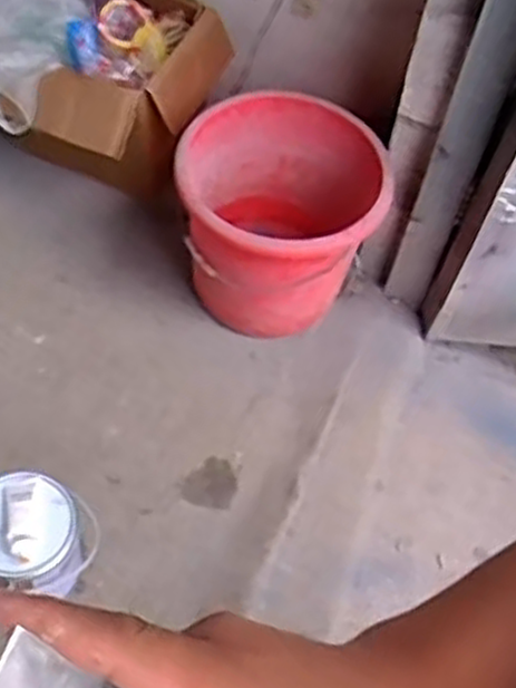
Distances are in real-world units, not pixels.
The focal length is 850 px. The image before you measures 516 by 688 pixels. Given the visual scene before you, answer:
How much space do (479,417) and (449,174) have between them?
50.9 cm

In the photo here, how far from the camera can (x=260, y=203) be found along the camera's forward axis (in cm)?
173.6

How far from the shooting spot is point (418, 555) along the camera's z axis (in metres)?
1.46

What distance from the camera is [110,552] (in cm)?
137.2

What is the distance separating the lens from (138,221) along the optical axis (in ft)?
5.86

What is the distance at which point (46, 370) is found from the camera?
157.5 centimetres

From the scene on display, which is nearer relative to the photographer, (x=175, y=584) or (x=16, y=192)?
(x=175, y=584)

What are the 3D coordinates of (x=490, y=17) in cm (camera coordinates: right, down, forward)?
(33.1, -46.5, 118.2)

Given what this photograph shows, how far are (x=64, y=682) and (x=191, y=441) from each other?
1.26 m

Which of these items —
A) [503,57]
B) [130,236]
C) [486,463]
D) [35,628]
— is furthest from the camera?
[130,236]

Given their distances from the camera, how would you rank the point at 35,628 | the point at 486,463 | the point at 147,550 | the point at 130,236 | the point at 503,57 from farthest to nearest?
the point at 130,236 > the point at 486,463 > the point at 147,550 > the point at 503,57 > the point at 35,628

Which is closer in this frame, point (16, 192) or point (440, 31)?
point (440, 31)

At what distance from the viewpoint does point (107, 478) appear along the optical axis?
1.49 m

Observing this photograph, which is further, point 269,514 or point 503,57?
point 269,514

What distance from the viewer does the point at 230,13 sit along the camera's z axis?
1.73m

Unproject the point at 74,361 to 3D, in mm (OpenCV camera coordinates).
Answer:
(-344, 31, 1580)

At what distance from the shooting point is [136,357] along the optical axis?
5.246 feet

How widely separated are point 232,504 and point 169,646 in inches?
47.37

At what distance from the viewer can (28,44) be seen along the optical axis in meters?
1.55

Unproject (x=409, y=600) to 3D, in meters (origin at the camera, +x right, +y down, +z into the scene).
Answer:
(0.246, 0.415, 1.412)

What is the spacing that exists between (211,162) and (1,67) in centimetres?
43.1

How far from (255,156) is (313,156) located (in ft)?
0.38

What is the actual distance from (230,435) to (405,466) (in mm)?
324
